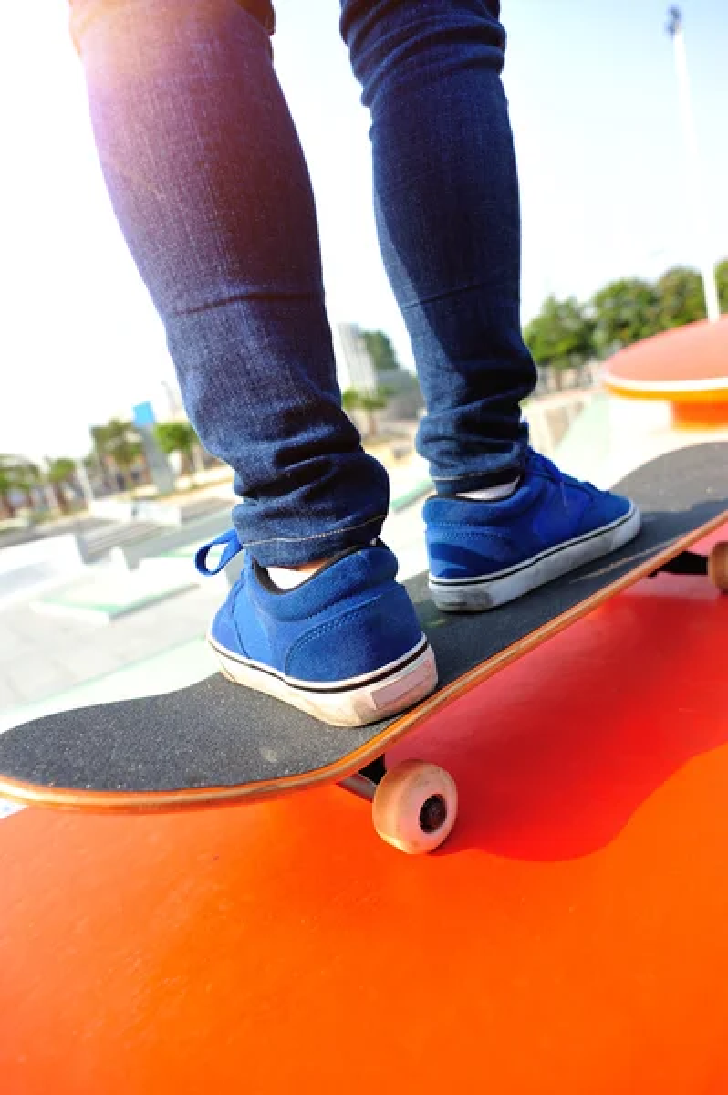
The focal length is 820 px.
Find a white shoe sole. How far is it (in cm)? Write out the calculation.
Position in the image: (342, 694)
Opposite edges: (225, 676), (433, 690)
Span in pixels = √((433 - 225)² + (690 - 676)²) = 208 px
True span ≈ 13.5 cm
Depth = focal length × true span / span in pixels = 820 × 13.5 / 208 = 53.2 cm
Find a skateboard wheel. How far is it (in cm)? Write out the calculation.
Position in the image: (415, 807)
Opposite edges: (404, 851), (426, 763)
Span in pixels = √((426 - 404)² + (851 - 763)²) = 91 px
True span ≈ 5.8 cm
Depth = focal length × true span / span in pixels = 820 × 5.8 / 91 = 52.3 cm
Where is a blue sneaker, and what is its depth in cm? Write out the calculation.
Position in the image: (325, 637)
Opposite edges: (197, 568), (436, 672)
Span in pixels = √((436 - 197)² + (672 - 568)²) = 261 px
True span ≈ 16.9 cm
Depth = focal length × true span / span in pixels = 820 × 16.9 / 261 = 53.1 cm
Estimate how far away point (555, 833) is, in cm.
53.7
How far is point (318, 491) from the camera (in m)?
0.528
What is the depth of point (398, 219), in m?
0.686
